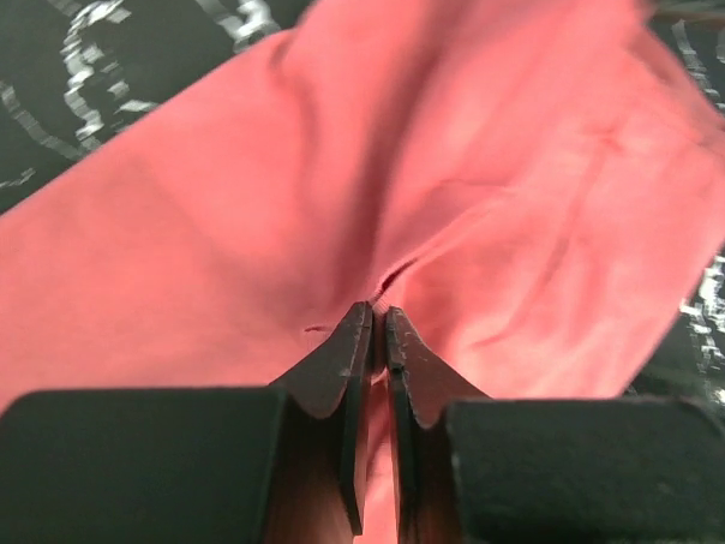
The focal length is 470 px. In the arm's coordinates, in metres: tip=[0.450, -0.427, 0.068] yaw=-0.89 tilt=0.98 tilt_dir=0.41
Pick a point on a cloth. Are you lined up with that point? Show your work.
Cloth: pixel (409, 154)
Where the gripper would land if lowered straight down: (344, 314)
Gap right in the image ≈ 0.019 m
Gap up in the image ≈ 0.062 m
Image right, in the arm's axes = (cos(yaw), sin(yaw)) = (cos(-0.89), sin(-0.89)) = (0.629, -0.777)
Image up, in the arm's axes = (-sin(yaw), cos(yaw)) = (0.777, 0.629)
Move = gap right × image right + gap up × image up = 0.019 × (0.629, -0.777) + 0.062 × (0.777, 0.629) = (0.060, 0.024) m
Goal = tip + move = (0.450, -0.427) + (0.060, 0.024) = (0.510, -0.403) m
Distance to move = √(0.060² + 0.024²) = 0.065 m
Lined up (within 0.02 m)? 0.065 ≥ 0.02, so no
